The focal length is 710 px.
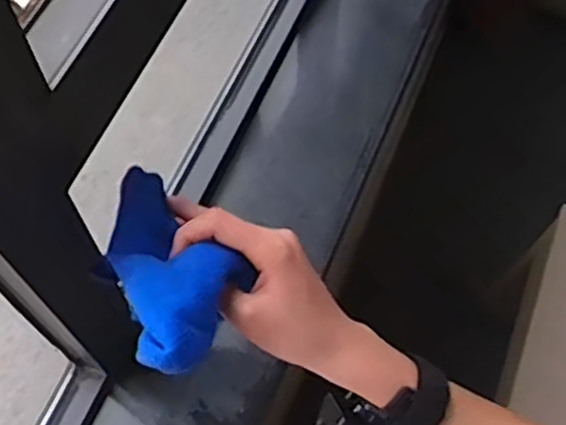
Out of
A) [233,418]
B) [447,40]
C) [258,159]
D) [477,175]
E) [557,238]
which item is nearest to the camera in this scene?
[233,418]

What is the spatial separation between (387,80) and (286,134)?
0.484ft

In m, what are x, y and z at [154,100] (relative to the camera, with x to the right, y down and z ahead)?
(-0.157, -0.136, 0.858)

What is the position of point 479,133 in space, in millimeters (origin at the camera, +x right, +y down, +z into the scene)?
(517, -209, 1893)

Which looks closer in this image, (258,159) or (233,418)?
(233,418)

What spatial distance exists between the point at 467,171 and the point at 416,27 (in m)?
1.103

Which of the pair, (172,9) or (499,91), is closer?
(172,9)

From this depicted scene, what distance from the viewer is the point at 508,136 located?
191.6 cm

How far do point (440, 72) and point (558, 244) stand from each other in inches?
25.68

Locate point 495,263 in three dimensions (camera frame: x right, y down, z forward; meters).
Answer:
(0.587, 0.140, 1.988)

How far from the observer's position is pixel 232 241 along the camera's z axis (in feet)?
1.454

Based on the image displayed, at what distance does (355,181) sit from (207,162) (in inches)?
6.39

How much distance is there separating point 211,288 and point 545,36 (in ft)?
5.232

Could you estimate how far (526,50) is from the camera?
1790 mm

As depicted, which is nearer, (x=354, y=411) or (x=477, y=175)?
(x=354, y=411)

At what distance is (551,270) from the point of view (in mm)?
1337

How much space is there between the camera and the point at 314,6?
2.812 feet

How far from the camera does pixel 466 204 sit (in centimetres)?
193.2

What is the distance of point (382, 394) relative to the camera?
0.469 metres

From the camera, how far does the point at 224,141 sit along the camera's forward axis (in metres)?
0.773

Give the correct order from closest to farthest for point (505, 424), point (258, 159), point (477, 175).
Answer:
point (505, 424)
point (258, 159)
point (477, 175)

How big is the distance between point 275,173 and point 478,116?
1234mm

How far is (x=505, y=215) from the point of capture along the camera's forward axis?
195.8 centimetres
